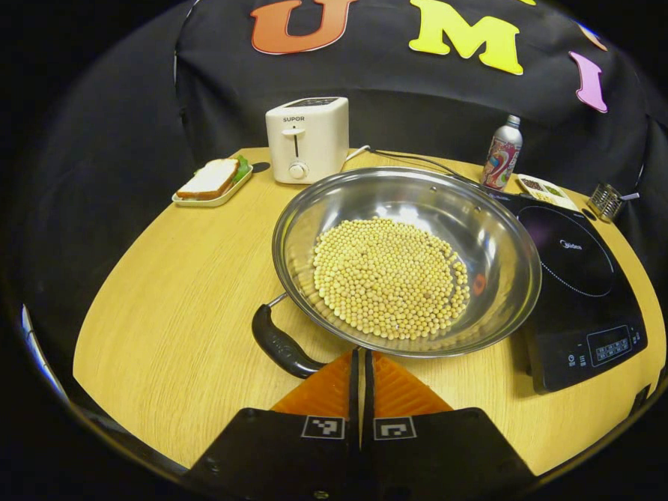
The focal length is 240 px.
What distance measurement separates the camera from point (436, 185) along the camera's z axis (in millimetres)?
259

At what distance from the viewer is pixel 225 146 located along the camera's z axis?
0.608m

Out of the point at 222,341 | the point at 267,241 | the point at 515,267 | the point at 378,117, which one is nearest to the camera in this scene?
the point at 515,267

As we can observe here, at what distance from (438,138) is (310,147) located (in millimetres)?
415

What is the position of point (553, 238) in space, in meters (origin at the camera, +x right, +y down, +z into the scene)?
(0.286, -0.020, 0.217)

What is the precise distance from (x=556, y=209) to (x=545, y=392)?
34.8 cm

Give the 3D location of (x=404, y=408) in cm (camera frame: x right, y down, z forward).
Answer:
(2.7, 7.7, 7.8)

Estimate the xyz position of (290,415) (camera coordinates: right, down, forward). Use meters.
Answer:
(-0.020, 0.071, 0.070)

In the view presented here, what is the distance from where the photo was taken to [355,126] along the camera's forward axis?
55.5 cm

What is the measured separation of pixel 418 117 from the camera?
0.508m

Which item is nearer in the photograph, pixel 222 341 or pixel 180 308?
pixel 222 341

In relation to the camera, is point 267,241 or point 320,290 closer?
point 320,290

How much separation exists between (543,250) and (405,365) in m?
0.222

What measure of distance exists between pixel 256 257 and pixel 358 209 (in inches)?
5.44

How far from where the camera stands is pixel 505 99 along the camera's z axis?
0.394m

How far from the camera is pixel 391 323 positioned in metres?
0.194

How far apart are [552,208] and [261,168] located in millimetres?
556

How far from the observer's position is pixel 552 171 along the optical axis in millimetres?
498

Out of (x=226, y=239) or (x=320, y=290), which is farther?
(x=226, y=239)

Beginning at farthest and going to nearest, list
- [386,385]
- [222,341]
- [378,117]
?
[378,117] > [222,341] > [386,385]

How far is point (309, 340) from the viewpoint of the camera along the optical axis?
0.199 m

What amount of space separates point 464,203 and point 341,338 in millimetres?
217

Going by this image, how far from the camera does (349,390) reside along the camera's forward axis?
9.8 cm
